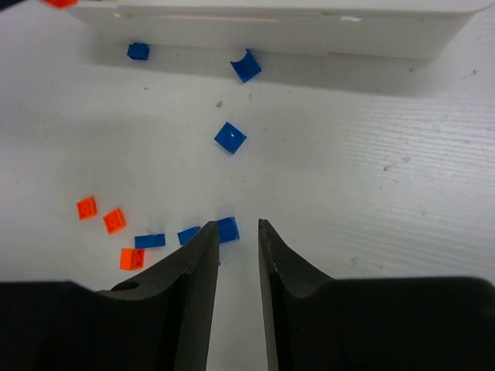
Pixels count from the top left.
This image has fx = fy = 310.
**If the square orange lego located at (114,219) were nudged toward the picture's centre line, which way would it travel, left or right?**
Right.

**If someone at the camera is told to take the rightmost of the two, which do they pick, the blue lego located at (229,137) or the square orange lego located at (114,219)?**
The blue lego.

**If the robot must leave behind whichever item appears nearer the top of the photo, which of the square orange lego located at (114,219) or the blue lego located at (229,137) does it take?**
The square orange lego.

